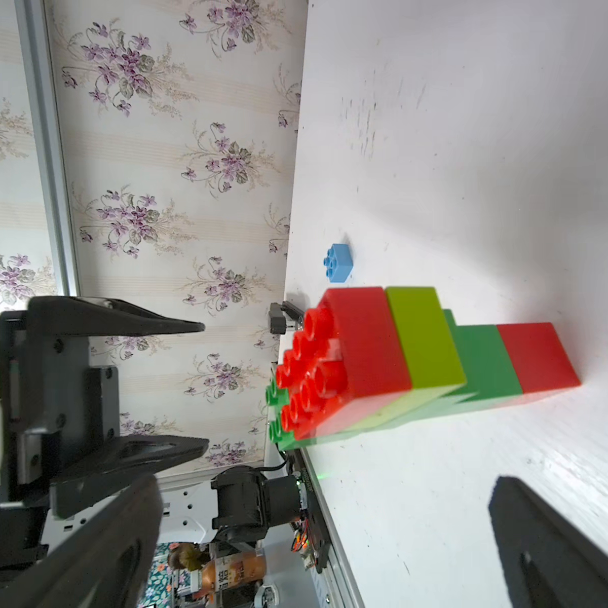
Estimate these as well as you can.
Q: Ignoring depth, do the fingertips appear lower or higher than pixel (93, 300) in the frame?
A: lower
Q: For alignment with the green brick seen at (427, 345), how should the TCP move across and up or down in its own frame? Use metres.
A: 0.033 metres right; 0.027 metres up
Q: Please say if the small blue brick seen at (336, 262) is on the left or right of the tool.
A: right
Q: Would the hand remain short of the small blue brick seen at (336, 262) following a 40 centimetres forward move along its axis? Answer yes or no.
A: no
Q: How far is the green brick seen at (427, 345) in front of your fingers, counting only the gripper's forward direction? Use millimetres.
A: around 30 millimetres
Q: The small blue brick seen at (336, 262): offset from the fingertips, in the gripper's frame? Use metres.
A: 0.014 metres right; 0.051 metres down; 0.309 metres forward
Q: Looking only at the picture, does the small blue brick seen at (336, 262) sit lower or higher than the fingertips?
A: higher
